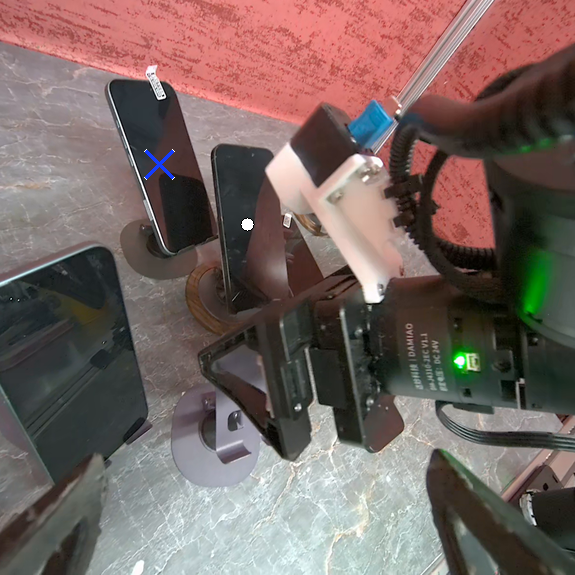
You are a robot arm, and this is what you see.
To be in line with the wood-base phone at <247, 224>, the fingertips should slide 14 millimetres left.
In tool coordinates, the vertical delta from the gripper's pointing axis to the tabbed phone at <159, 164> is 47 millimetres up.
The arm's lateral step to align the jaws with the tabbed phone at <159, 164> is 95 millimetres left.
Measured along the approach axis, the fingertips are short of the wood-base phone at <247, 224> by 241 millimetres.
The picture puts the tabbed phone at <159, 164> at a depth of 300 millimetres.
